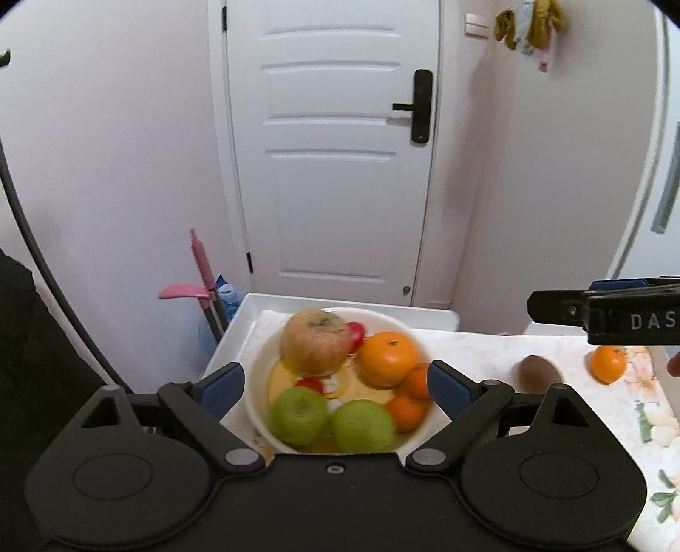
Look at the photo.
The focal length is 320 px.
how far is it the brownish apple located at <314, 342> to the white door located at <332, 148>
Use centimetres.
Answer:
98.2 centimetres
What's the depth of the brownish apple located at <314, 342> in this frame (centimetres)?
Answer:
30.1 centimetres
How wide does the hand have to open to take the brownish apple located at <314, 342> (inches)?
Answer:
2.8 inches
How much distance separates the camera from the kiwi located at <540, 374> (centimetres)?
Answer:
30.0 centimetres
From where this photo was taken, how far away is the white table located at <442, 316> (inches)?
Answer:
15.1 inches
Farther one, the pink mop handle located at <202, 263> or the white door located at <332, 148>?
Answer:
the white door
